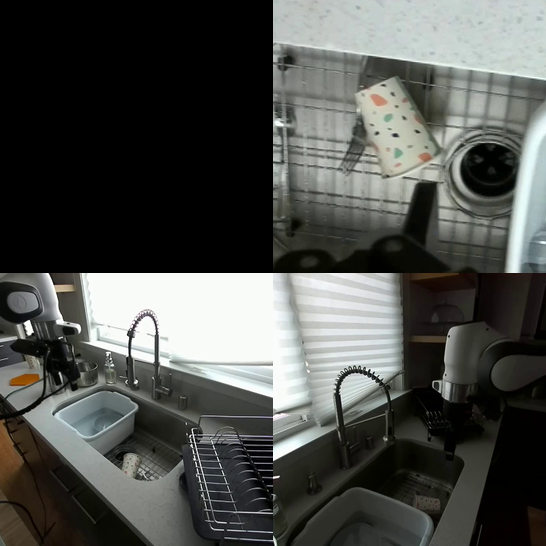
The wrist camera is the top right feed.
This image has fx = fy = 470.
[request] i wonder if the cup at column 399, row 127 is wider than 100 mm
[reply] no
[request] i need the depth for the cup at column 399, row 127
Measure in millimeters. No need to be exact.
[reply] 553 mm
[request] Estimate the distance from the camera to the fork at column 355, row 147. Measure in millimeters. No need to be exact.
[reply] 646 mm
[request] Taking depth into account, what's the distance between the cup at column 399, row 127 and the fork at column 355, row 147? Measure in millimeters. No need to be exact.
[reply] 122 mm
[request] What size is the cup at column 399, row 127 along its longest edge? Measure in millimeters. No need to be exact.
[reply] 112 mm
